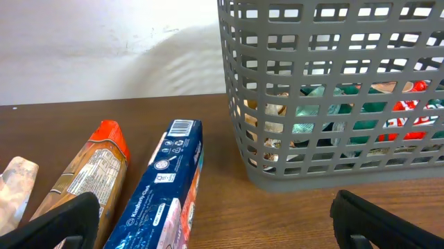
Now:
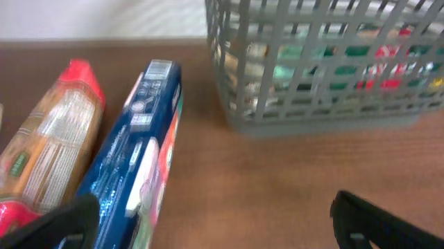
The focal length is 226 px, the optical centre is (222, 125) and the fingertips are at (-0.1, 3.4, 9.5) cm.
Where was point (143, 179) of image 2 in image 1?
[166, 242]
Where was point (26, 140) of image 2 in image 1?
[58, 199]
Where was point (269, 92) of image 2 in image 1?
[289, 148]
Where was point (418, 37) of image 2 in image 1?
[434, 91]
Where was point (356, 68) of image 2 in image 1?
[375, 122]
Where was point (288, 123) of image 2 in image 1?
[312, 177]
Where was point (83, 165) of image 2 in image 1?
[106, 226]
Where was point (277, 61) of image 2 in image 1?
[295, 119]
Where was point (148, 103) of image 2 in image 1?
[171, 162]
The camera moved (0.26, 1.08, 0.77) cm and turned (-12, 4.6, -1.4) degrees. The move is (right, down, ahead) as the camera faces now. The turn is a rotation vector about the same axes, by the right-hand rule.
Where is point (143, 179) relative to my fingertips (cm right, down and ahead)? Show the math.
Same point in image 1: (166, 242)
Lens distortion: small
Corrected for the turn = (166, 242) rotated by (12, -4.6, 1.4) degrees = (149, 188)
Shift in y = 188 - 179 = 9 px, too small to triangulate
Depth by eye ≈ 20.0 cm
Right of the camera = (x - centre x) · depth / focal length = (143 - 222) · 20.0 / 226 = -7.0 cm
Down from the camera = (y - centre y) · depth / focal length = (179 - 125) · 20.0 / 226 = 4.8 cm
Offset = (right, down, depth) - fingertips = (-7.0, 4.8, 20.0) - (-0.1, 3.4, 9.5) = (-6.9, 1.4, 10.5) cm
Between the fingers? no
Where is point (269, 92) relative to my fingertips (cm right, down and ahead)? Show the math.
Same point in image 1: (289, 148)
Lens distortion: small
Corrected for the turn = (289, 148) rotated by (12, -4.6, 1.4) degrees = (270, 102)
Shift in y = 102 - 92 = 10 px
Pixels from centre = 102 - 125 = -23 px
Depth = (focal length · move down - pixels from centre · move ahead) / shift = (226 · 1.08 - (-23) · 0.77) / 10 = (244.08 - (-17.71)) / 10 = 261.79 / 10 = 26.2 cm
Right of the camera = (x - centre x) · depth / focal length = (269 - 222) · 26.2 / 226 = 5.4 cm
Down from the camera = (y - centre y) · depth / focal length = (92 - 125) · 26.2 / 226 = -3.8 cm
Offset = (right, down, depth) - fingertips = (5.4, -3.8, 26.2) - (-0.1, 3.4, 9.5) = (5.5, -7.2, 16.7) cm
Between the fingers? no
